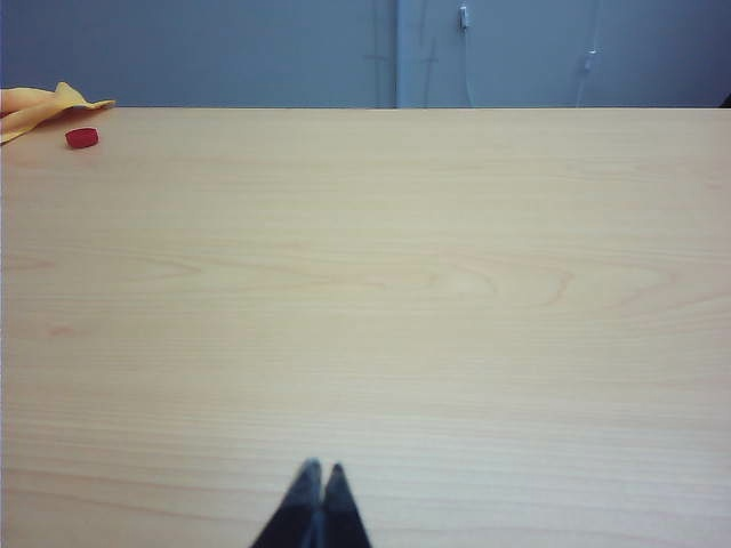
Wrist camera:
Question: Work out how far the small red cap at (80, 137) is from the camera's viewpoint.
Answer: Depth: 60.1 cm.

Question: Of the spot at (105, 87) and the yellow cloth at (40, 105), which is a longer way from the camera?
Answer: the spot at (105, 87)

Question: If I'm looking through this camera, how far away is the spot at (312, 214)?
Answer: About 45.5 cm from the camera.

Question: If I'm looking through this camera, how far away is the spot at (67, 235)?
Answer: The camera is 43.3 cm from the spot at (67, 235).

Question: How far away from the viewer does the spot at (658, 122) sit?
Answer: Close to 61.8 cm.

